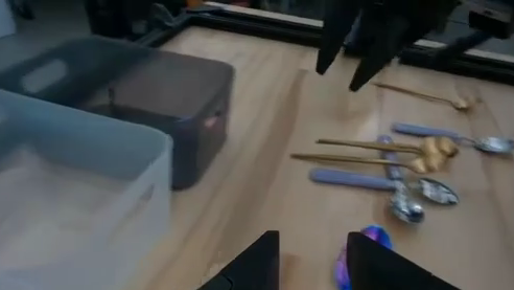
To center on the lilac handle located at (323, 176), the arm must translate right.
Measured along the approach axis, the fingertips are short of the silver spoon located at (497, 146) by 350 millimeters.
Aligning the TCP with the silver spoon located at (497, 146) requires a shift to the right.
